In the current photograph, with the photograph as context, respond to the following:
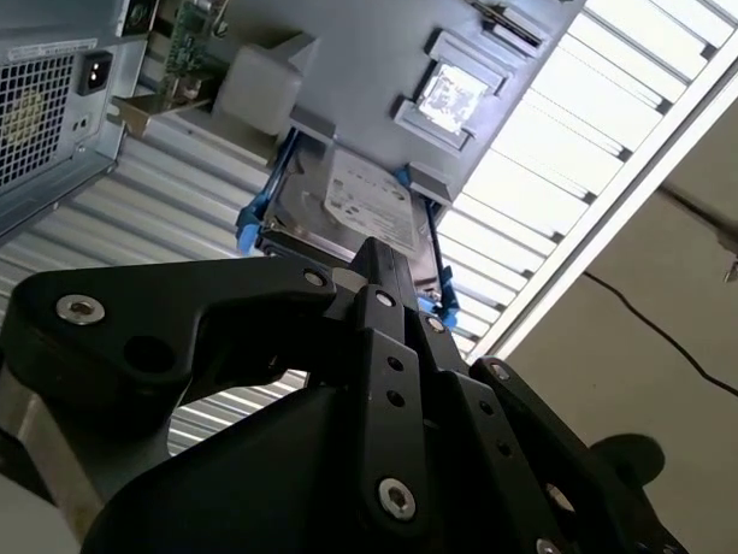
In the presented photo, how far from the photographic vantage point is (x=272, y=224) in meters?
0.220

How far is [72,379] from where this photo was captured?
0.211ft

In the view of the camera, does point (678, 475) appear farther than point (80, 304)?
Yes

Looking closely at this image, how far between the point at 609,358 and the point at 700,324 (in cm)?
27.2

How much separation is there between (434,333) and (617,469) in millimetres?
2031

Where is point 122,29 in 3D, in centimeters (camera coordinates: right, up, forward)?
(-13.8, 13.9, 26.3)

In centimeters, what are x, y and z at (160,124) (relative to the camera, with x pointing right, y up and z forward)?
(-15.3, 11.2, 34.5)

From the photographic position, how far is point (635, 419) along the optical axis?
1.661m

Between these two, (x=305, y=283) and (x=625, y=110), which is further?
(x=625, y=110)

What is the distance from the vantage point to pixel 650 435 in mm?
1697

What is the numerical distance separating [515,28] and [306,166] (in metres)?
0.152

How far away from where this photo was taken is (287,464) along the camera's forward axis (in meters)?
0.068

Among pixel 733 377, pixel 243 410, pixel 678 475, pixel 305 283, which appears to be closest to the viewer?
pixel 305 283

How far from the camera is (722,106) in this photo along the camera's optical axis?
0.339 m

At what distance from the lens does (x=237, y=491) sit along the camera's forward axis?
0.060 meters

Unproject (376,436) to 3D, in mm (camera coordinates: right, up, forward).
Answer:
(1, -24, 70)

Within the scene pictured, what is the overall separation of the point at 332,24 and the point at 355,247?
0.537 ft

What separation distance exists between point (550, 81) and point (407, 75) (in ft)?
0.331

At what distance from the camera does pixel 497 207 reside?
0.380m

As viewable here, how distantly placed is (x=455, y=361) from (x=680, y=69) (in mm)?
333

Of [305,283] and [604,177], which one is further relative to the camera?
[604,177]

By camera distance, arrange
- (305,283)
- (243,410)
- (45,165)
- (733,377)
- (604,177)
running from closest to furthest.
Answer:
(305,283)
(45,165)
(604,177)
(243,410)
(733,377)

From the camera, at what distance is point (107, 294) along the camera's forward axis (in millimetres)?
75
